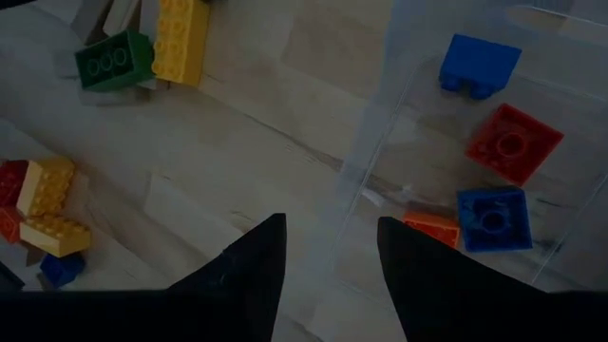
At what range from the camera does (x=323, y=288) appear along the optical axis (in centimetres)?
24.1

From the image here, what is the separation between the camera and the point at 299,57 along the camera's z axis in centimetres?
22.2

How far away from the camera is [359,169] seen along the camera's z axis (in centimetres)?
21.7

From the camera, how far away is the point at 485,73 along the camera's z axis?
151 millimetres

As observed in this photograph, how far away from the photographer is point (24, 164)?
0.35 meters

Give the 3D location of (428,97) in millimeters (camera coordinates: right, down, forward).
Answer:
(78, -47, 194)

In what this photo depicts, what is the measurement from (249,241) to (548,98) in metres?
0.19

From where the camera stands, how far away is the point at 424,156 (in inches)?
7.89

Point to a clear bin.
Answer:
(568, 182)

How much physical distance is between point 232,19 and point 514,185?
22.6cm

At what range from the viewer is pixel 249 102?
24.1 centimetres

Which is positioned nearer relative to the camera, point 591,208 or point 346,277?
point 591,208

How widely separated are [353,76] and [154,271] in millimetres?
266

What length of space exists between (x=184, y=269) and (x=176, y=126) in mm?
134

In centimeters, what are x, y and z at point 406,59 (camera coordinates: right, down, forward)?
(6.4, -7.2, 19.6)

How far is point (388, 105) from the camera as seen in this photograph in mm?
204

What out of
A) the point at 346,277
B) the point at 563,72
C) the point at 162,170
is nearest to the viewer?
the point at 563,72

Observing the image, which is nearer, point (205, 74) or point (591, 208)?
point (591, 208)
